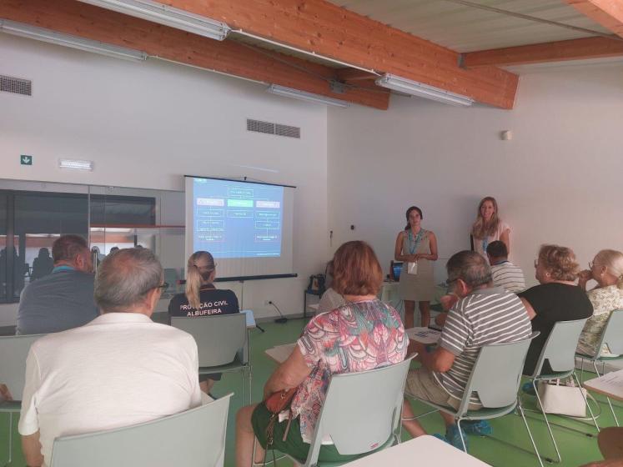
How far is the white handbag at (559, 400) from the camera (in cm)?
332.6
